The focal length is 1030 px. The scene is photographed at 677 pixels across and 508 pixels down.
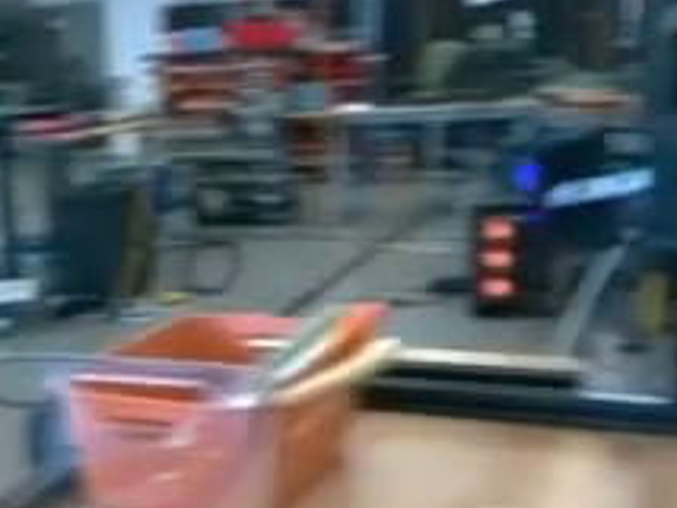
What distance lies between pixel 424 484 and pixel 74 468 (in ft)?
0.555

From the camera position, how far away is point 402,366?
0.647 m

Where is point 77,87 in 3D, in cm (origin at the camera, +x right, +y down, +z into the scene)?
(-107.5, -69.6, 425.2)

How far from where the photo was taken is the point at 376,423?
1.849 feet

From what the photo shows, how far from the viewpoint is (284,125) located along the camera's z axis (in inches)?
172.74

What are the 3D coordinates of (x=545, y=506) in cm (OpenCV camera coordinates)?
(8.8, 11.2, 47.8)

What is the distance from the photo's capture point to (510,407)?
586 mm

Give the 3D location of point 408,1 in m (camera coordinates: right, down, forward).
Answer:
(0.236, -0.976, 4.380)

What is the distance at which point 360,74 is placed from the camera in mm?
4407

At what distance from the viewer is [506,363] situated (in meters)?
0.643

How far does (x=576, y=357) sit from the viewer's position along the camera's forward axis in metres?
0.652

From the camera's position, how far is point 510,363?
64.3 cm

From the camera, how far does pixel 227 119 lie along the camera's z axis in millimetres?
4338
